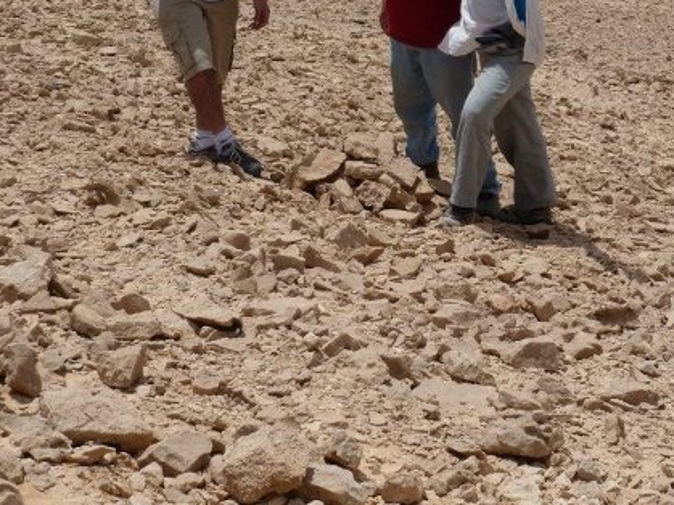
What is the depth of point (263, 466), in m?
3.31
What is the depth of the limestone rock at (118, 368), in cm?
378.4
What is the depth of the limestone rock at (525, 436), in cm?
373.6
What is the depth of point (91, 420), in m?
3.46
